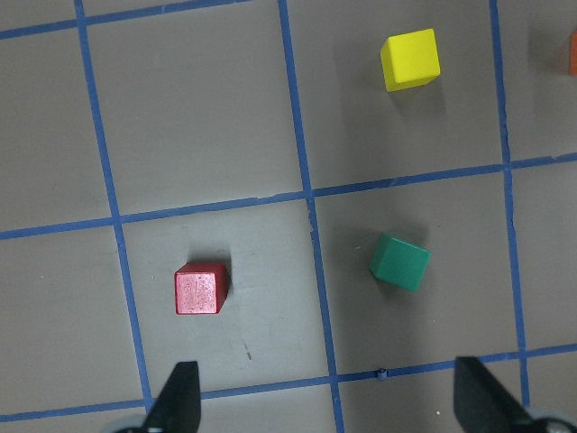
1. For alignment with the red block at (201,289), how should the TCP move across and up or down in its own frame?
Left 11.6cm and down 5.8cm
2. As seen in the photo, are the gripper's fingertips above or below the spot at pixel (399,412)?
Above
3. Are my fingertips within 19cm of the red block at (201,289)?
No
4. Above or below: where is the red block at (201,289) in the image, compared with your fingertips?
Above
